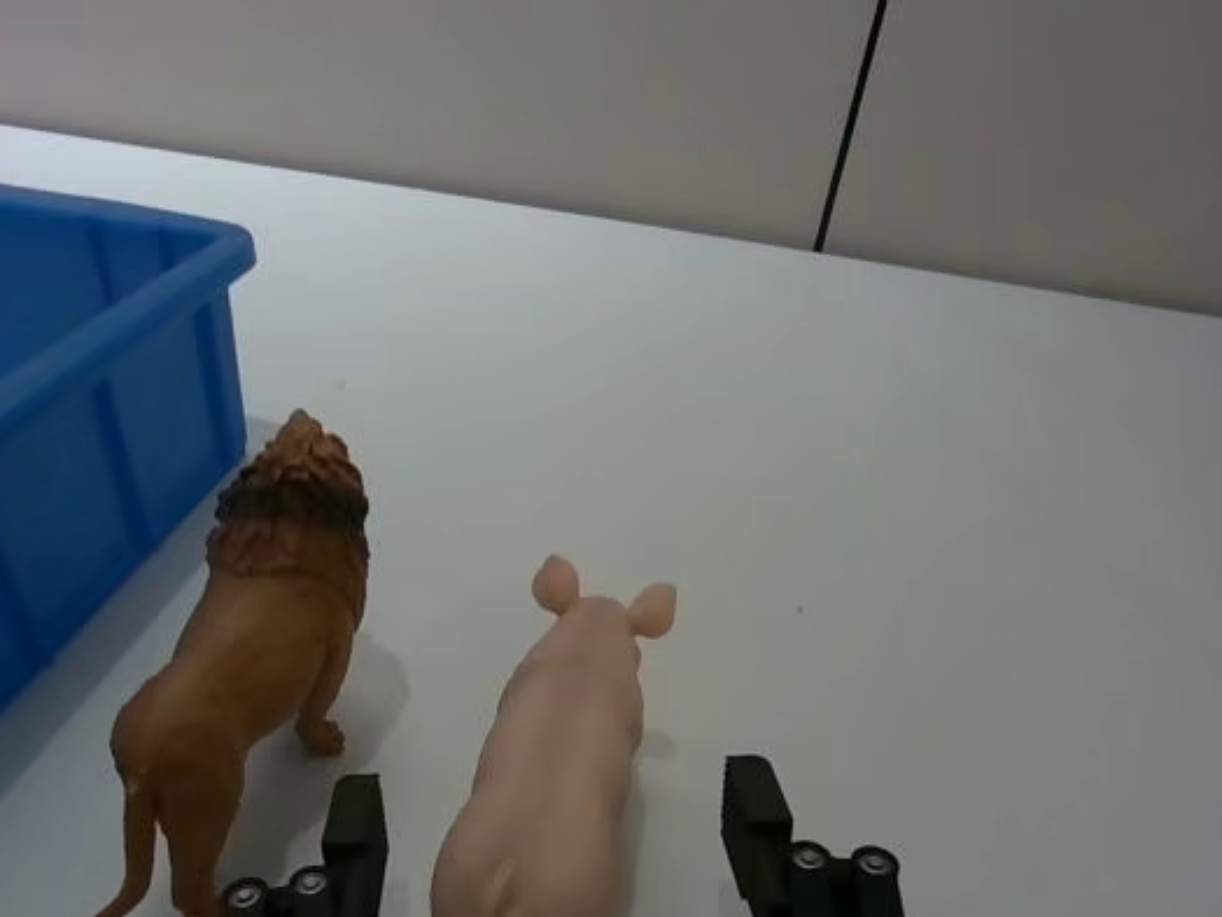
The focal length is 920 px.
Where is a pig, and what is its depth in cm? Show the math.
Pixel: (528, 873)
Opposite edges: (476, 768), (623, 805)
Size in the image = √((623 - 476)² + (805 - 768)²) = 152 px
True size ≈ 2.7 cm
Distance = focal length · true size / size in the image = 920 · 2.7 / 152 = 16.3 cm
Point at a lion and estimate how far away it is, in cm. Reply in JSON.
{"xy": [260, 659], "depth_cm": 17.3}
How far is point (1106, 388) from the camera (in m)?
0.371
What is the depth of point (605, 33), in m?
0.445
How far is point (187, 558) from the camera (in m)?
0.263
